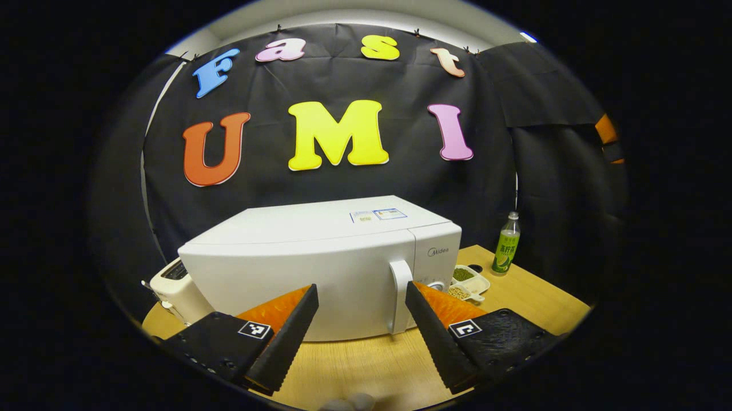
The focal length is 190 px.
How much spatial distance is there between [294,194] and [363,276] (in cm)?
45.2

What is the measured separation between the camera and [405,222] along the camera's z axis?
0.808 ft

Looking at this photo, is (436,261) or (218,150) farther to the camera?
(218,150)

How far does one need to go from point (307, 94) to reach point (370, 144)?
323mm

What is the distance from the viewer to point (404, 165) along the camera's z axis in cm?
63.4

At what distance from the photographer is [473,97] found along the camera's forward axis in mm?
614

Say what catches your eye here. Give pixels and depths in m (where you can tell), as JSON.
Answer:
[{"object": "green bottle", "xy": [507, 244], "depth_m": 0.362}, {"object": "wooden table", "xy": [372, 365]}, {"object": "white toaster", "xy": [174, 291]}, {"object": "divided food tray", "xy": [470, 283], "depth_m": 0.375}, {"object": "white microwave oven", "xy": [320, 268], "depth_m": 0.187}]

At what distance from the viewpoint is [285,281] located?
0.595 ft

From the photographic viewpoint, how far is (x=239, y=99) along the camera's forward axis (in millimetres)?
443

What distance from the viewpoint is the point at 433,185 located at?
644 mm

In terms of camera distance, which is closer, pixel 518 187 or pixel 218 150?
pixel 218 150

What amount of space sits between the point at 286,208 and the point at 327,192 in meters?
0.22

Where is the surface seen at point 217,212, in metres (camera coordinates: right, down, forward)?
(-0.512, 0.020, 0.482)

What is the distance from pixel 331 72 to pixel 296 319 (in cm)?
81.4

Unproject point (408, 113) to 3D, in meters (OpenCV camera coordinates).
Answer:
(0.171, -0.418, 0.615)

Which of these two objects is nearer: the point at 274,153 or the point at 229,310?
the point at 229,310

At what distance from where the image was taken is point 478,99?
2.038 ft

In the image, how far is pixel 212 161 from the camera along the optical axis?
17.91 inches
